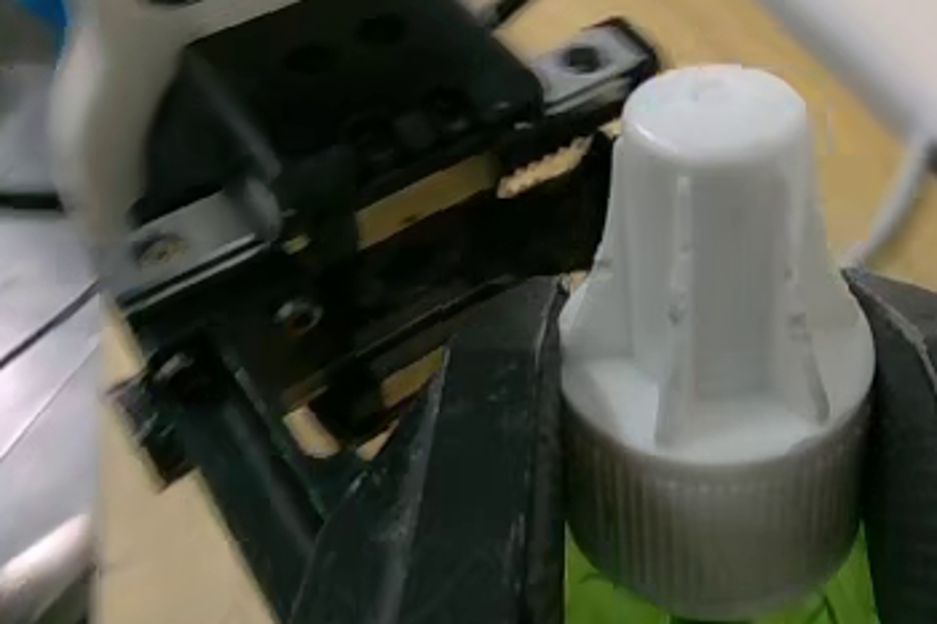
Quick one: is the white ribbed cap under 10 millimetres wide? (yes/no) No
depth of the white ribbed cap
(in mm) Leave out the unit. 77
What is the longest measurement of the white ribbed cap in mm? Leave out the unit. 43
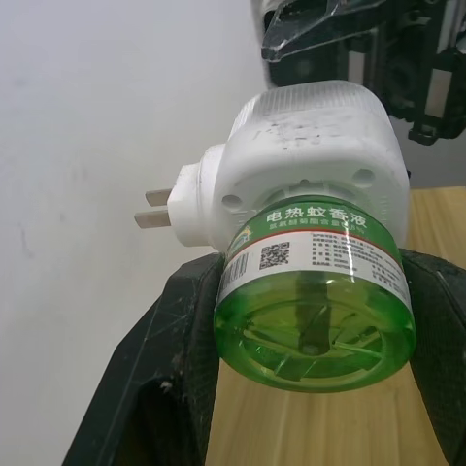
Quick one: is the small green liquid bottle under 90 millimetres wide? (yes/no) Yes
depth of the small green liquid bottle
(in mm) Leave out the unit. 72
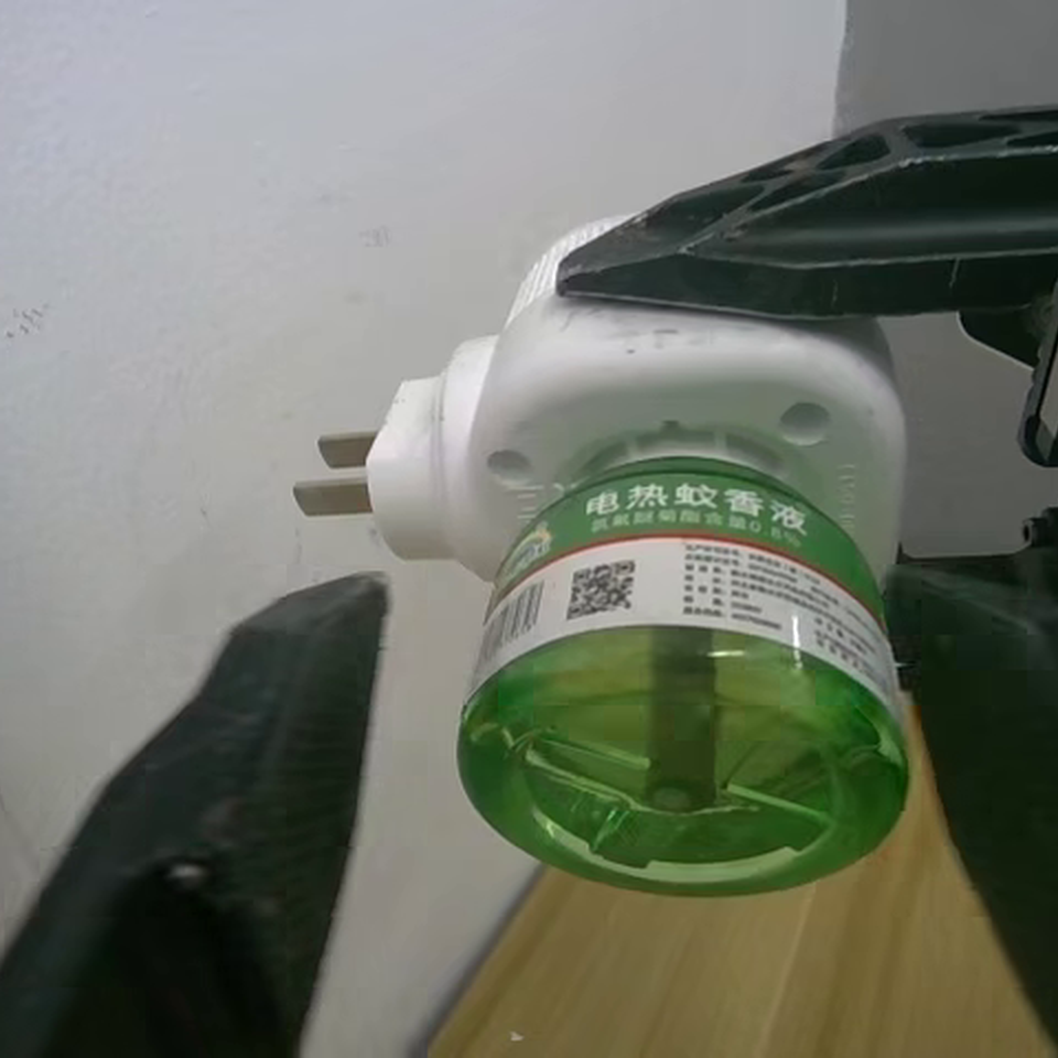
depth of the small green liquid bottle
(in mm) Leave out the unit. 75
